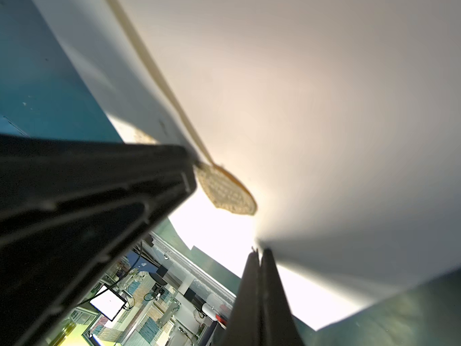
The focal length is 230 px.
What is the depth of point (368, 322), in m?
0.097
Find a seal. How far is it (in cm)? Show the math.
Position in the image: (226, 194)
Edge pixels: (198, 161), (246, 215)
Size in the image = sqrt((246 - 198)^2 + (215 - 161)^2) = 72 px
Actual size ≈ 2.8 cm
Depth = focal length * actual size / size in the image = 230 * 2.8 / 72 = 8.9 cm
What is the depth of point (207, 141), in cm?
7.2
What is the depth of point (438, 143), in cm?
3.9
